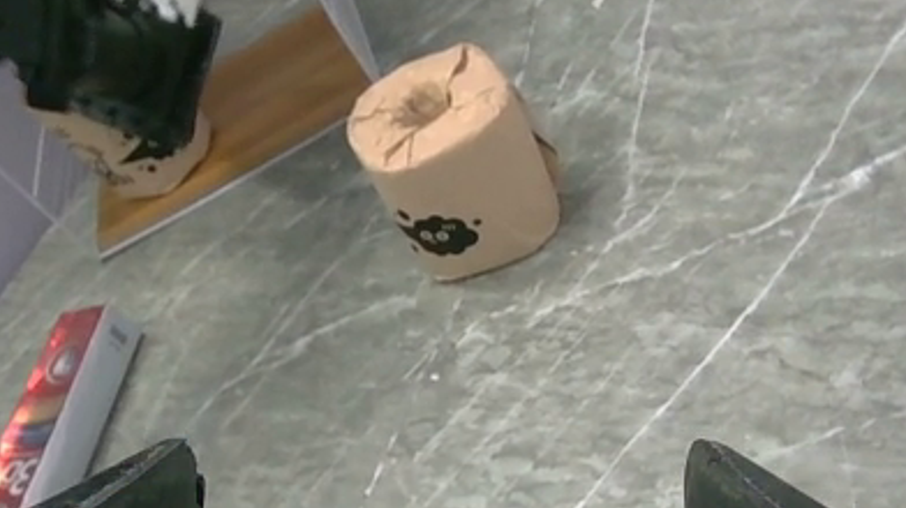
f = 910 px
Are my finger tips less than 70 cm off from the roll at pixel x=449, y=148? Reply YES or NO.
YES
